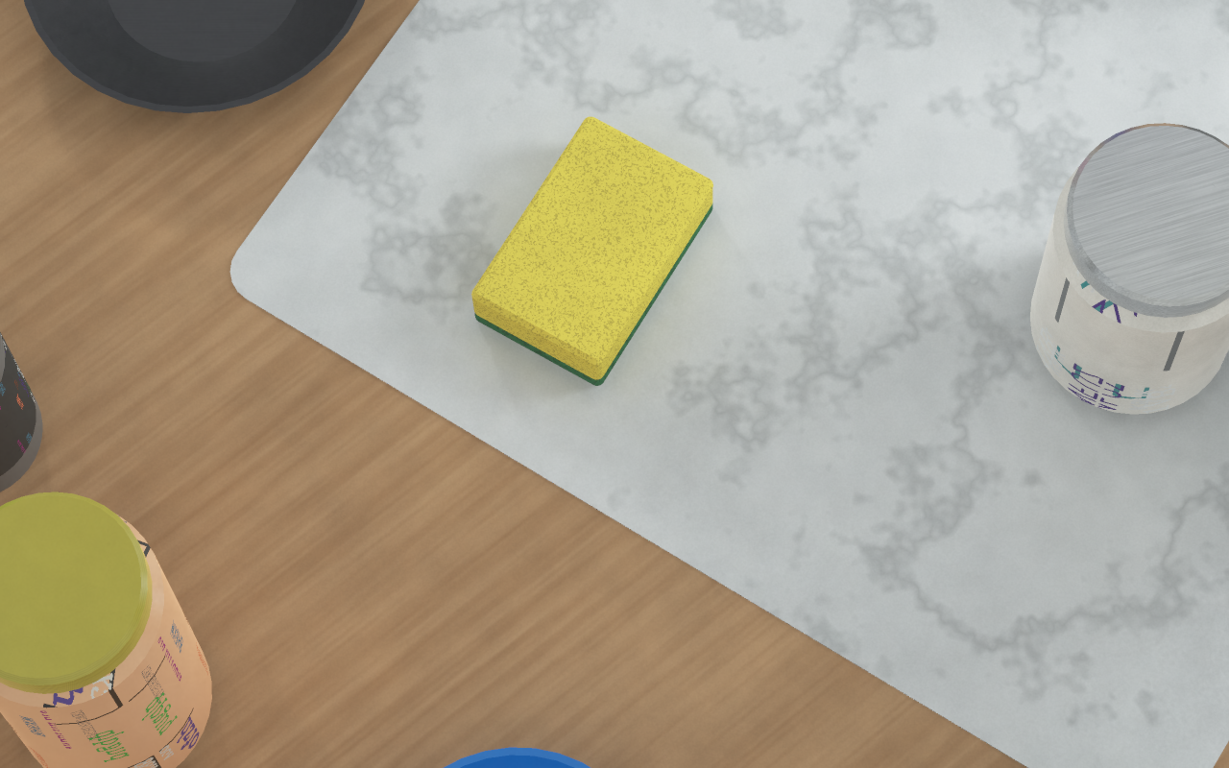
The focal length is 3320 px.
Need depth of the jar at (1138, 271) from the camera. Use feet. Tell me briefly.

4.0 feet or so.

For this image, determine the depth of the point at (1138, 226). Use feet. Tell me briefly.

About 4.0 feet from the camera.

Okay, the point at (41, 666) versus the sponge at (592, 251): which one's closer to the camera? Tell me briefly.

The point at (41, 666) is nearer the lens.

